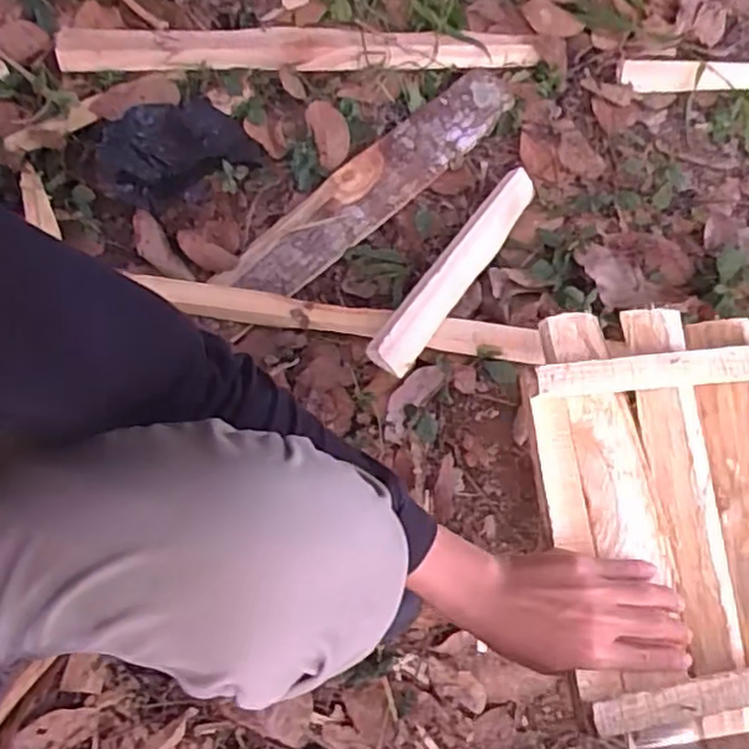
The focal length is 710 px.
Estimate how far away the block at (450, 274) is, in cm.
89.3
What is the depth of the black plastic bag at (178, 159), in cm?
89.7
